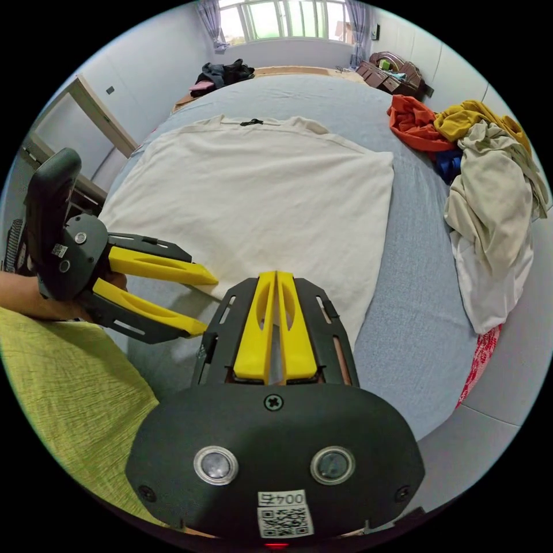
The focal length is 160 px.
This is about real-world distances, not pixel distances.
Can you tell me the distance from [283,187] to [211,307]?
0.26 m

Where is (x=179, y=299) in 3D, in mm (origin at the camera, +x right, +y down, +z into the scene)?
(-184, 34, 269)

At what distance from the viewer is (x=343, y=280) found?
0.23 meters

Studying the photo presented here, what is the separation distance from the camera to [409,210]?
0.26 m

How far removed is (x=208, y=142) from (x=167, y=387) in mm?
620

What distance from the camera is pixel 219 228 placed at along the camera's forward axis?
27.4 cm

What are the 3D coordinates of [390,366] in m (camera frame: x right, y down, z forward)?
(0.200, 0.150, 0.219)

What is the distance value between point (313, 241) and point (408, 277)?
0.19 m

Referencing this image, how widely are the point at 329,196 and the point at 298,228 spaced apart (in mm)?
91

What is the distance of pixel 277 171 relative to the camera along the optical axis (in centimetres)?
28.8

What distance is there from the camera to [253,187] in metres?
0.28

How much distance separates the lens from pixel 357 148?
0.941 feet

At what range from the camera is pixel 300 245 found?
0.828 ft

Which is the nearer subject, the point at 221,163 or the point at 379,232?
the point at 379,232

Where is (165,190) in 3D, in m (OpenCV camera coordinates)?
(-0.278, -0.226, 0.306)

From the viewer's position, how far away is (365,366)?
0.737 feet

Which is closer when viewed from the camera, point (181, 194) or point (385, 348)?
point (385, 348)

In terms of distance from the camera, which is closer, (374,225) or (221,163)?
(374,225)

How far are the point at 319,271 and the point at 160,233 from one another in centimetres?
33.1

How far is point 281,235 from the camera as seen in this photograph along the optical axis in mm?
260

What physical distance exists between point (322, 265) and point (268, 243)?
93mm
